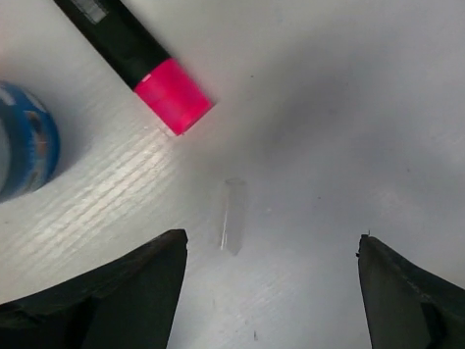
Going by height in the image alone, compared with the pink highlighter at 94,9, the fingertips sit lower.
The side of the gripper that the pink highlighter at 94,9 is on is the left.
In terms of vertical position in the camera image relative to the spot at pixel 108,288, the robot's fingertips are further up.
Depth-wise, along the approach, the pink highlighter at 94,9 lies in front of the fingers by 110 millimeters.
